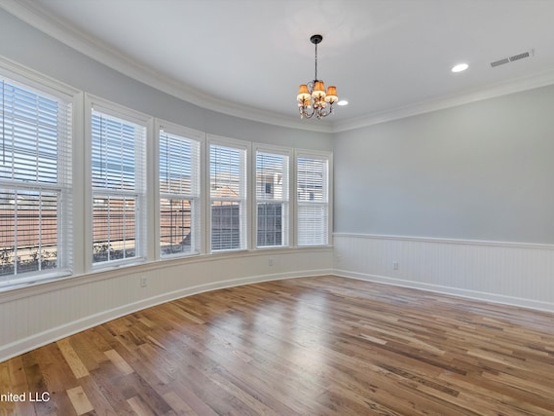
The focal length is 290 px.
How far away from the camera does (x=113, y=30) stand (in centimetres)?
294

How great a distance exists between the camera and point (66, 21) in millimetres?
2803

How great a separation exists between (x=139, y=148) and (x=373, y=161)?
3.95 m

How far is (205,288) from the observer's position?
466 centimetres

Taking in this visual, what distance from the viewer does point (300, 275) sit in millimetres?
5729

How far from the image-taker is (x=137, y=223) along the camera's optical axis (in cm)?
380

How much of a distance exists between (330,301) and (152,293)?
2.47m

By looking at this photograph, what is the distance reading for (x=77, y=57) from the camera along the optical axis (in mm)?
3068

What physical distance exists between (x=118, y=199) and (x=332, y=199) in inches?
154

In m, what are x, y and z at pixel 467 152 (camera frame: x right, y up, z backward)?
(2.88, 0.84, -4.44)

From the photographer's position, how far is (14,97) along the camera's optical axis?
2584mm

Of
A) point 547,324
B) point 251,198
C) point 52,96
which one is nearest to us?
point 52,96

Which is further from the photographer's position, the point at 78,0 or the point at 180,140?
the point at 180,140

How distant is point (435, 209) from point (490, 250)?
0.93 meters

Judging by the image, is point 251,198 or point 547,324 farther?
point 251,198

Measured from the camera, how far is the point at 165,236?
162 inches

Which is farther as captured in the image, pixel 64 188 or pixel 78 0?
pixel 64 188

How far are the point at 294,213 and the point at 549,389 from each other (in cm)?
405

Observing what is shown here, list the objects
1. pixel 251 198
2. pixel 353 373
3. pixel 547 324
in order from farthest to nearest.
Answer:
pixel 251 198 > pixel 547 324 > pixel 353 373

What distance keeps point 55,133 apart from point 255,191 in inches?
118

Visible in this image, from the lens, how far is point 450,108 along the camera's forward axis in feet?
15.1

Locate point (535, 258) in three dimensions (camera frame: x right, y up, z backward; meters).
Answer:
(3.46, -0.68, -3.94)

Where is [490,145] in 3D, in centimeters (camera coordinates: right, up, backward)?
(308, 90, -426)
